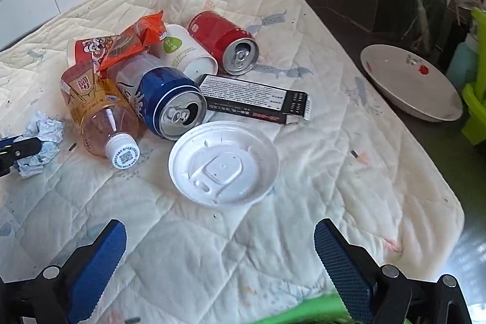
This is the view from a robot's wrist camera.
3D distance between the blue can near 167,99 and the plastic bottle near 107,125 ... 6.4 cm.
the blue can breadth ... 5.9 cm.
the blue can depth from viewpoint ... 21.0 cm.
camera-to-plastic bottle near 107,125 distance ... 21.6 cm.
